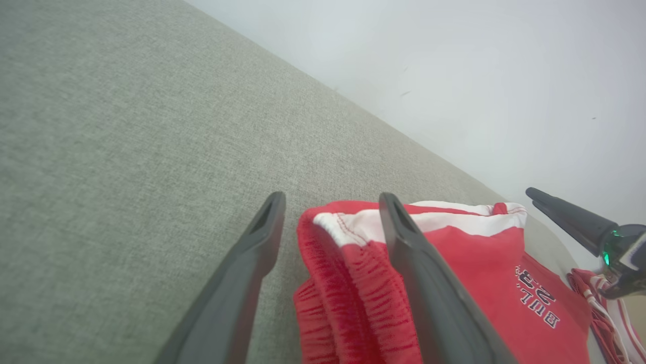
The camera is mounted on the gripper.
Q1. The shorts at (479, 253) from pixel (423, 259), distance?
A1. Best guess: 13.6 centimeters.

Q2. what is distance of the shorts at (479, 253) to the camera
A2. Somewhere near 17.9 centimeters.

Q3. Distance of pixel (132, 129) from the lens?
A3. Estimated at 12.6 centimeters.

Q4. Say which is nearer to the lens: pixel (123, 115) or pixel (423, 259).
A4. Pixel (423, 259) is the nearer one.

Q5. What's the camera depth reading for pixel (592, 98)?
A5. Around 47.6 centimeters.

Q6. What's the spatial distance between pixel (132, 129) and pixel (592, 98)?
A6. About 76.4 centimeters.

